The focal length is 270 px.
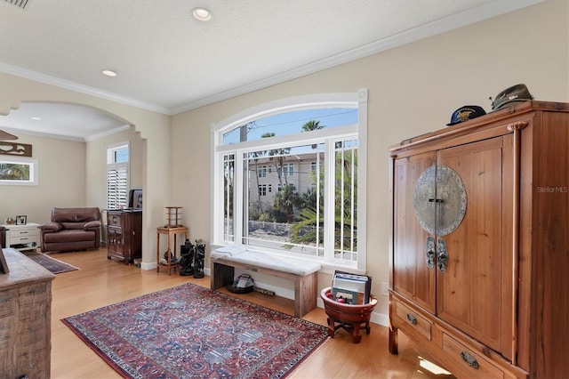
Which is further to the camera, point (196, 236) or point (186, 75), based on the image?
point (196, 236)

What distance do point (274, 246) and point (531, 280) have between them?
9.49 ft

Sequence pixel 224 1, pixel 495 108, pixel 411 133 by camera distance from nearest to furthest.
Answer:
pixel 495 108, pixel 224 1, pixel 411 133

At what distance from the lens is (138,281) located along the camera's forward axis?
400 cm

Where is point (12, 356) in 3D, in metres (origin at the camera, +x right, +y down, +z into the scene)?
(-1.48, 0.91, 1.49)

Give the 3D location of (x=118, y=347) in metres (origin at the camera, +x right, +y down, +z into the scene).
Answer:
(-1.36, 1.30, 2.25)

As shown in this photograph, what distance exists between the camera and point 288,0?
2090 mm

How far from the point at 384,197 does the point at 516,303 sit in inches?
59.9

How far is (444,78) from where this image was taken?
94.4 inches

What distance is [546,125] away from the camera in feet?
3.84

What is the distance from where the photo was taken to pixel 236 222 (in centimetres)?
412

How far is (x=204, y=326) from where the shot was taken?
104 inches

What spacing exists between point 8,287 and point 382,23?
318cm

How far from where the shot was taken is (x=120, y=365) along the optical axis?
202 cm

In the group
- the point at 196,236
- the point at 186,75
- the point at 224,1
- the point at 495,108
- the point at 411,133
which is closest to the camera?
the point at 495,108

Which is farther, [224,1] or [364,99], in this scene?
[364,99]

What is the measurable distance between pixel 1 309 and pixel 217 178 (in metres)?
3.00

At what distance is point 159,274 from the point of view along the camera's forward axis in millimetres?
4379

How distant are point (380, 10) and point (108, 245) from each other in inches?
232

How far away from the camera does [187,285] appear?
3.86 metres

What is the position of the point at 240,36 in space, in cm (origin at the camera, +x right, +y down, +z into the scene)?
(-41, -144, 258)

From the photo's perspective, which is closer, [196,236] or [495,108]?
[495,108]

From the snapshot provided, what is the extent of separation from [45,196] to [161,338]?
6.76m
